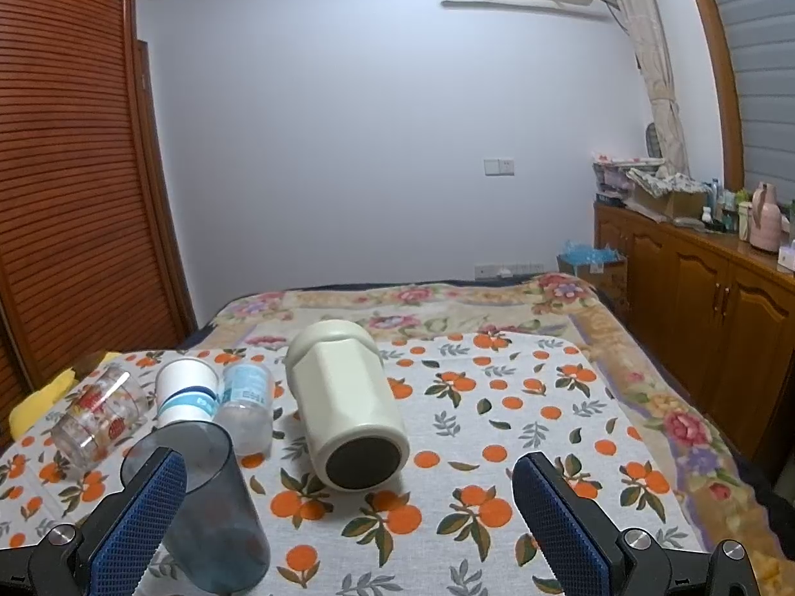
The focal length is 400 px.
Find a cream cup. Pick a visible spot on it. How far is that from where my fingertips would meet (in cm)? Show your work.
Where the fingertips would meet: pixel (352, 447), depth: about 12.9 cm
Cream cup: pixel (348, 411), depth: about 26.7 cm
Ahead = object depth - fingertip depth = 26.7 - 12.9 = 13.8 cm
Right of the fingertips: about -0.2 cm
Down from the fingertips: about 1.3 cm
Straight-line distance = sqrt(ahead^2 + right^2 + down^2) = sqrt(13.8^2 + (-0.2)^2 + 1.3^2) = 13.9 cm
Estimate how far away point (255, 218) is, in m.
2.275
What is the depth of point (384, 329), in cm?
120.4
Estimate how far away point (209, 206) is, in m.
2.270
